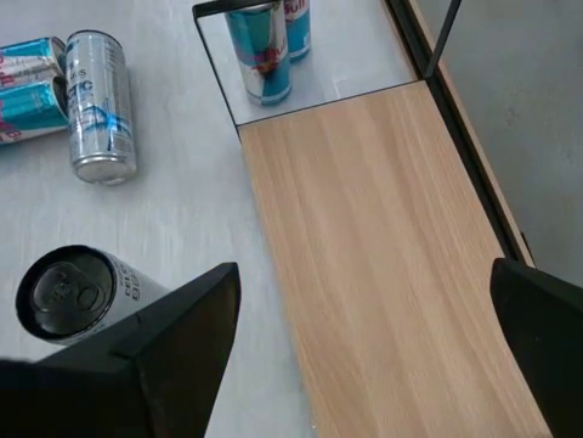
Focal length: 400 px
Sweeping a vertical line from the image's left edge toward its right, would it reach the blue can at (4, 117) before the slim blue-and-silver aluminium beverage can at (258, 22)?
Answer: yes
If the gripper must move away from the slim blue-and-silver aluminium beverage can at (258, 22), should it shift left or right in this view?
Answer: right
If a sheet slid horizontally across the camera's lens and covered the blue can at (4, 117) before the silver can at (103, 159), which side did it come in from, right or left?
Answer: left
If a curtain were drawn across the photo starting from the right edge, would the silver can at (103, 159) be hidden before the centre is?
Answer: no
